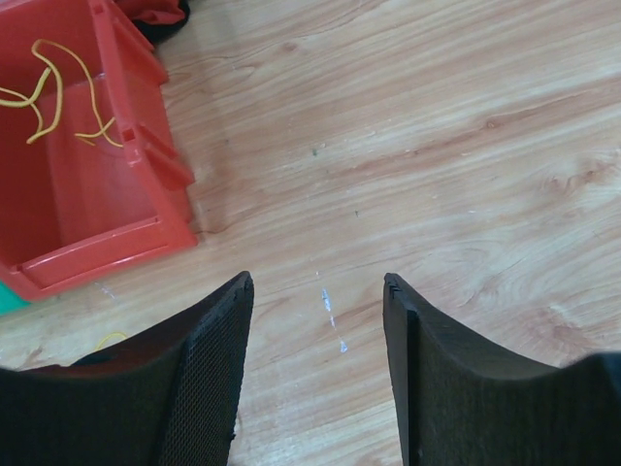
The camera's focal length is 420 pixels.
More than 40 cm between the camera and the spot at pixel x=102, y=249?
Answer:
no
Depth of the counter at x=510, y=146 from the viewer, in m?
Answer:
0.272 m
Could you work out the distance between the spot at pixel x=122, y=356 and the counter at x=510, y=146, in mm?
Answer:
270 mm
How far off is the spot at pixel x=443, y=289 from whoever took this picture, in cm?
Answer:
26.3 cm
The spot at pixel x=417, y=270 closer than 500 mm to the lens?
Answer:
yes
